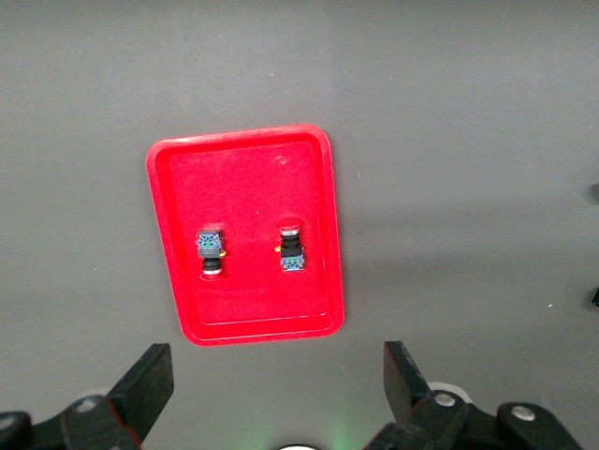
Q: Now determine: the surface at (507, 436) or the surface at (251, 308), which is farther from the camera?
A: the surface at (251, 308)
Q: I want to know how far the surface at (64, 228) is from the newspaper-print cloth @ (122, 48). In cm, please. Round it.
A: no newspaper-print cloth visible
Q: Do you have the red tray in sight? True or false?
A: true
Q: The surface at (431, 200) from the surface at (241, 91), distance in cm? Round it.
A: approximately 33 cm
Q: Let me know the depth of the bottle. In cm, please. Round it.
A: bottle not visible
